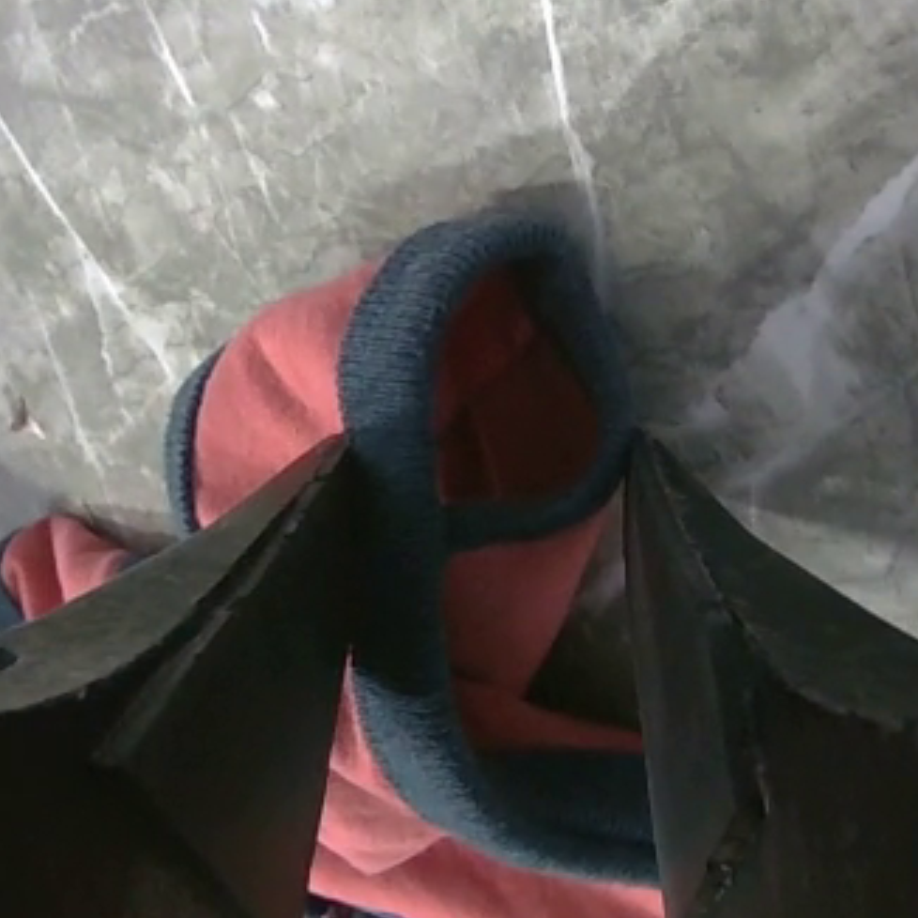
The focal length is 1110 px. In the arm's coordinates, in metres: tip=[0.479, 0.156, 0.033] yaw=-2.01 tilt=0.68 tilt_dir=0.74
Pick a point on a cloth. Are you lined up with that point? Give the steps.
Cloth: pixel (485, 820)
Spot straight below the gripper: (489, 458)
Offset right in the picture ≈ 0.018 m
Offset up in the picture ≈ -0.034 m
Picture right, in the arm's axes = (cos(yaw), sin(yaw)) = (cos(-2.01), sin(-2.01)) = (-0.425, -0.905)
Picture up, in the arm's axes = (-sin(yaw), cos(yaw)) = (0.905, -0.425)
Move = offset right × picture right + offset up × picture up = 0.018 × (-0.425, -0.905) + (-0.034) × (0.905, -0.425) = (-0.038, -0.002) m
Target = tip + move = (0.479, 0.156) + (-0.038, -0.002) = (0.441, 0.154) m
Length of the move = √((-0.038)² + (-0.002)²) = 0.038 m
Lined up (within 0.02 m)? 0.038 ≥ 0.02, so no
